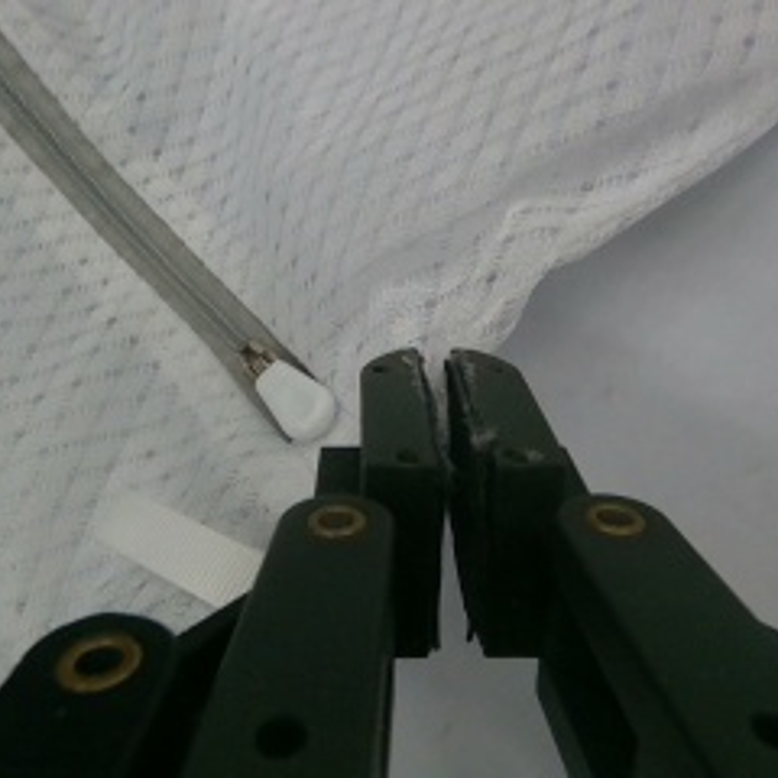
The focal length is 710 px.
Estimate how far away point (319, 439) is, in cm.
12.9
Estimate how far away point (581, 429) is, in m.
0.13
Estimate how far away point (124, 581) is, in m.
0.13
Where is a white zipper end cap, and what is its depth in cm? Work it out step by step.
Position in the image: (296, 400)
Opposite edges: (272, 416), (318, 385)
Apparent size = √((318 - 272)² + (416 - 385)²) = 55 px
Real size ≈ 1.0 cm
Depth = focal length · real size / apparent size = 710 · 1.0 / 55 = 12.9 cm
